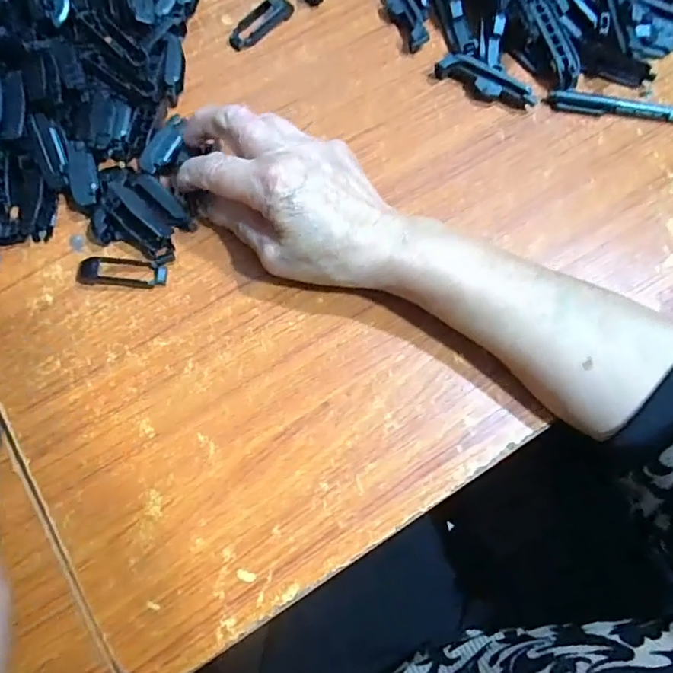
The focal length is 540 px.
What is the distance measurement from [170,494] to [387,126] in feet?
0.946

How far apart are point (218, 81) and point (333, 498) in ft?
1.021

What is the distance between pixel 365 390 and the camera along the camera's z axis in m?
0.333

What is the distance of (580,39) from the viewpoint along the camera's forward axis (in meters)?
0.401

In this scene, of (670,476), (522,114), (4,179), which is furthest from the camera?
(522,114)

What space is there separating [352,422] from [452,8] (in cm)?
31.9

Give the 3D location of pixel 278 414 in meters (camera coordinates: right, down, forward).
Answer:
(-0.036, 0.048, 0.329)

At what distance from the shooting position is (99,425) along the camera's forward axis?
1.070 feet

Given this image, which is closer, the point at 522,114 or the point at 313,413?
the point at 313,413

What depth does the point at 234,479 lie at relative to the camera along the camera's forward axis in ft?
1.042

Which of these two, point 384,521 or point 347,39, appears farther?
point 347,39

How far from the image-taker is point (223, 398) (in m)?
0.332

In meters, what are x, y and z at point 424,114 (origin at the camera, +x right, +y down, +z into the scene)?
(0.064, -0.162, 0.394)

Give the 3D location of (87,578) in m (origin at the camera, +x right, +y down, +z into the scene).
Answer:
(-0.139, 0.135, 0.301)

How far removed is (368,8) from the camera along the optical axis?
42.3 cm

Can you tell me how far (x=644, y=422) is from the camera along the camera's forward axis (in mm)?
289

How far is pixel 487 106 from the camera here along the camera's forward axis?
397 mm

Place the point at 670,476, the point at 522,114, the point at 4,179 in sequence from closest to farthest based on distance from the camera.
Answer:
1. the point at 670,476
2. the point at 4,179
3. the point at 522,114

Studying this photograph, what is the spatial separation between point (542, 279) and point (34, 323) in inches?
12.37

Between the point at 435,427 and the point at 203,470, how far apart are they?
0.141 metres

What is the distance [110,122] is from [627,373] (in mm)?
364

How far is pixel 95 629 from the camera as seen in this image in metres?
0.296

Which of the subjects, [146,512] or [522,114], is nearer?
[146,512]
